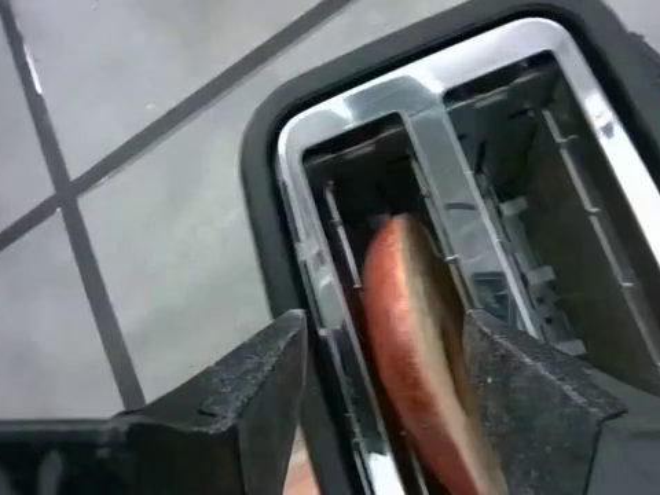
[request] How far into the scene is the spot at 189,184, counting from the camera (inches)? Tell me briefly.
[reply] Somewhere near 55.7 inches.
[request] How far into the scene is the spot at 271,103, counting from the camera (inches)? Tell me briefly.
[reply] Somewhere near 5.5 inches.
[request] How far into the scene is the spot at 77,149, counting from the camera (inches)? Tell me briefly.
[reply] Somewhere near 63.3 inches.
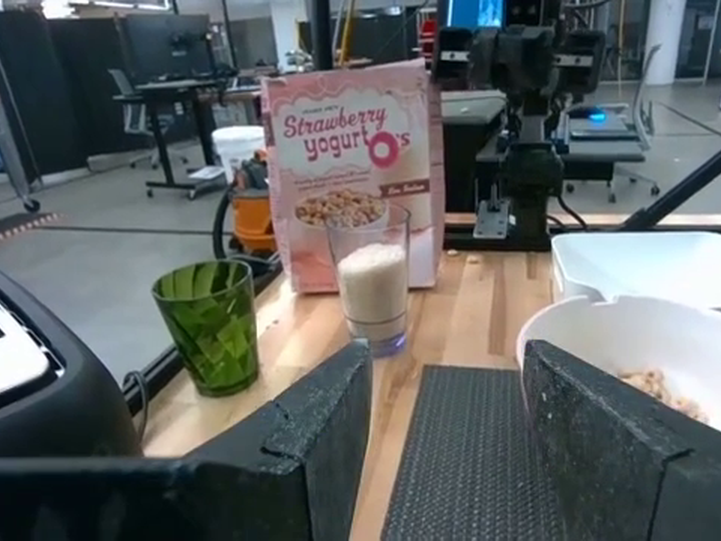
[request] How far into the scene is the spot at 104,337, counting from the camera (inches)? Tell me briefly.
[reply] Somewhere near 94.7 inches.
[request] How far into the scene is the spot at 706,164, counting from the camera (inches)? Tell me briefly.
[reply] Somewhere near 24.3 inches.
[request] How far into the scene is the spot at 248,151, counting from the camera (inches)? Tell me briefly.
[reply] Somewhere near 149.2 inches.
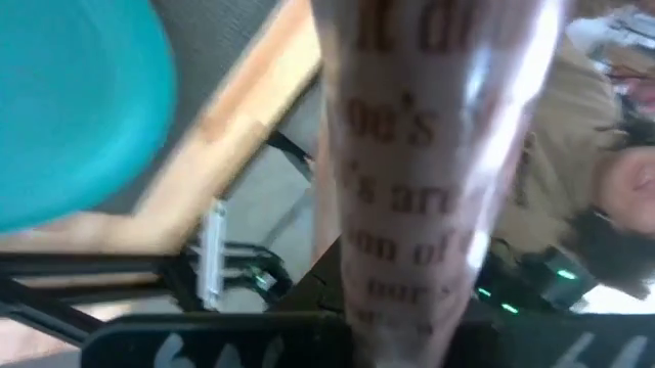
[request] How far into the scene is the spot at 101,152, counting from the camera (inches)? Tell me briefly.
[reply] Somewhere near 11.6 inches.
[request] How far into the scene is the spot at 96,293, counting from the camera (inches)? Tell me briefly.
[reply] Somewhere near 16.1 inches.
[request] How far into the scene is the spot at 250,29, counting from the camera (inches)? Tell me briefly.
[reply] Somewhere near 13.4 inches.
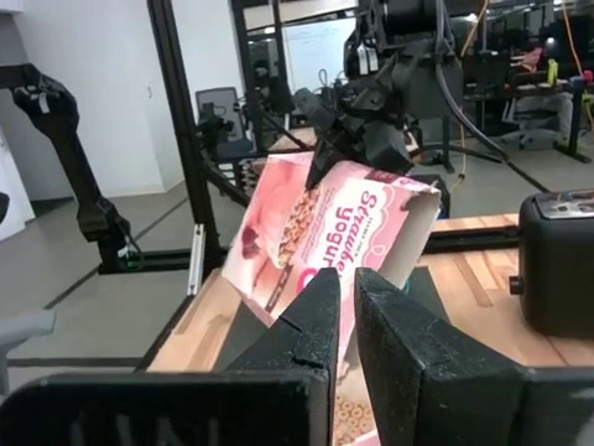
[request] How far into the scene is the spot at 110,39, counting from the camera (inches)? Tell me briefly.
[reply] Somewhere near 157.5 inches.
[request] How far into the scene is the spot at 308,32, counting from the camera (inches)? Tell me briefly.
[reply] Somewhere near 177.0 inches.
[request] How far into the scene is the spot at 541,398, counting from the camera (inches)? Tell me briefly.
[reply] Somewhere near 1.4 inches.
